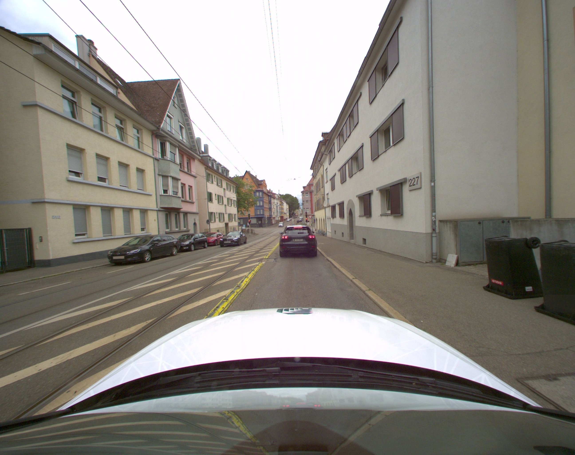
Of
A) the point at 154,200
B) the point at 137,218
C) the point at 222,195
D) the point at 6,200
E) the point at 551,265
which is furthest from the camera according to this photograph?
the point at 222,195

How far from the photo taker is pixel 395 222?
29.6ft

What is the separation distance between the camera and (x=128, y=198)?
15.9m

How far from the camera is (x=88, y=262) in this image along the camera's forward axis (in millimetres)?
12367

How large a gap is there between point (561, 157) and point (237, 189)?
51.9 meters

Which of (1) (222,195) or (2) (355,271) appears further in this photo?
(1) (222,195)

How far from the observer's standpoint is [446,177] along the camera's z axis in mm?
7032

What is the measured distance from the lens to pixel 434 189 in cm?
705

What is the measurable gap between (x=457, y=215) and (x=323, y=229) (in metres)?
25.4

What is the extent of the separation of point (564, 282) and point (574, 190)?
4905 mm

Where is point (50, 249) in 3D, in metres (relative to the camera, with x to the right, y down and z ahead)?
(-11.90, 1.12, 10.60)

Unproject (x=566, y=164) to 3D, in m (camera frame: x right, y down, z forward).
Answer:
(7.28, -1.60, 5.70)

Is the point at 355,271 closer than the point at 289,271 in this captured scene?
Yes

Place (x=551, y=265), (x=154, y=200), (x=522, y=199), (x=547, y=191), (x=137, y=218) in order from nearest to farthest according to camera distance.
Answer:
1. (x=551, y=265)
2. (x=547, y=191)
3. (x=522, y=199)
4. (x=137, y=218)
5. (x=154, y=200)

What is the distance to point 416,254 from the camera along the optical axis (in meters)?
7.60

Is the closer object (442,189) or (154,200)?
(442,189)

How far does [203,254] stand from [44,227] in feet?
25.6

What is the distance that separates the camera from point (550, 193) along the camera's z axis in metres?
6.08

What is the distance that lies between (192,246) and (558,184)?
1928 centimetres

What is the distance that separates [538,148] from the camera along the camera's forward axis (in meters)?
6.35

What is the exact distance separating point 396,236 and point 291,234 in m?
4.70

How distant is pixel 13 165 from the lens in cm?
1047

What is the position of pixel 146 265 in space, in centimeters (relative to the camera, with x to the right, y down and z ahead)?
(-722, 194, 1071)
